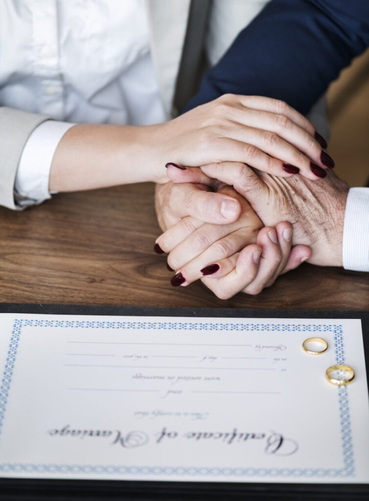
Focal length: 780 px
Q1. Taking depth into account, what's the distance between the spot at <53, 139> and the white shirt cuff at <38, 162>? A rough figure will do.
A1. 23 mm

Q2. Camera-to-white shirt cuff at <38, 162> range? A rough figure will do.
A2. 663 mm

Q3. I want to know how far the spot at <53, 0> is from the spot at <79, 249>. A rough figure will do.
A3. 248 mm

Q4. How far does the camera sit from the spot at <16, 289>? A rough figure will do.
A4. 597 mm

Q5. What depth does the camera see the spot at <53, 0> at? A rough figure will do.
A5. 721 mm

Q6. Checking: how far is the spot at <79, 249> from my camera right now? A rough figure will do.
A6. 636 mm

